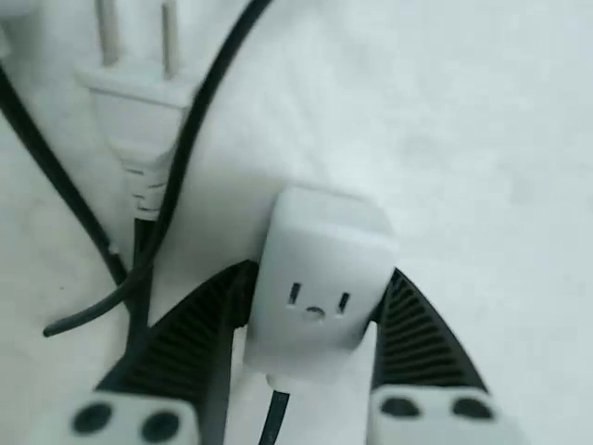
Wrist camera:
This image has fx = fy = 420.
The distance between the camera and the white outlet socket at (315, 278) comes out to 0.112 metres.
The depth of the loose white two-prong plug at (139, 93) is 0.108 metres.
Width-wise, the white outlet socket at (315, 278) comes in at 0.033 metres.
